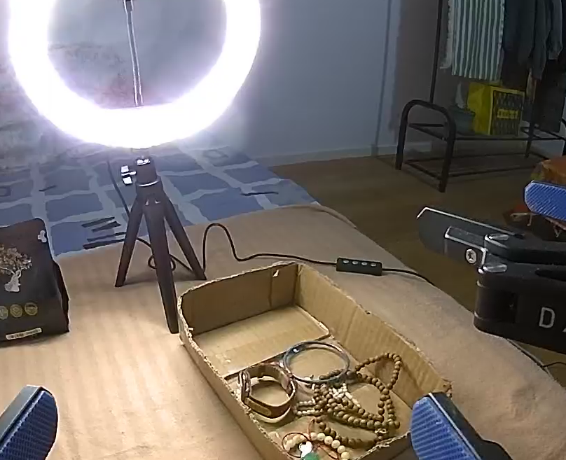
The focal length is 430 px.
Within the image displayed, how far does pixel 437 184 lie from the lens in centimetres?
201.4

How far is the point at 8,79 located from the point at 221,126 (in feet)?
3.407

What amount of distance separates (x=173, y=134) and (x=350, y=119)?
186.2cm

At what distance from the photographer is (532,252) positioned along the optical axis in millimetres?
114

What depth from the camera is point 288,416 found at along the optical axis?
382mm

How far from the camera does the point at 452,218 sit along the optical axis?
0.159 meters

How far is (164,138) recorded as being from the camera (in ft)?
1.484

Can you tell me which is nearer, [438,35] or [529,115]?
[438,35]

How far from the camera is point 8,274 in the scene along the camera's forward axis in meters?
0.418

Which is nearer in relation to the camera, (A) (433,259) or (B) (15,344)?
(B) (15,344)

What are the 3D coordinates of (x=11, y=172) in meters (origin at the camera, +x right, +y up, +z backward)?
(-0.726, 0.173, -0.998)

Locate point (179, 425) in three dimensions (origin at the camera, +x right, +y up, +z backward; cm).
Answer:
(-9.4, -18.2, -36.6)

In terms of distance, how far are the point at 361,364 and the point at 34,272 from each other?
375mm

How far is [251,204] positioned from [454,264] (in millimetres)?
823

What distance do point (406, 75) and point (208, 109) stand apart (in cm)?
208.4

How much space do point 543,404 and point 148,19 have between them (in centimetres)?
170.2

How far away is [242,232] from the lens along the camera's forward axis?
72.9 centimetres

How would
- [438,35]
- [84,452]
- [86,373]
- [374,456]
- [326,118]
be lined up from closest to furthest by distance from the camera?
1. [374,456]
2. [84,452]
3. [86,373]
4. [438,35]
5. [326,118]

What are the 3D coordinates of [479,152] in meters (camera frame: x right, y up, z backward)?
(1.251, 0.508, -2.514)

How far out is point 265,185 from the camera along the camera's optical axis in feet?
3.158

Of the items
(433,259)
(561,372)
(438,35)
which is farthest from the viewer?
(438,35)

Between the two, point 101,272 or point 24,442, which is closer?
point 24,442

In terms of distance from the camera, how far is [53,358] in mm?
423
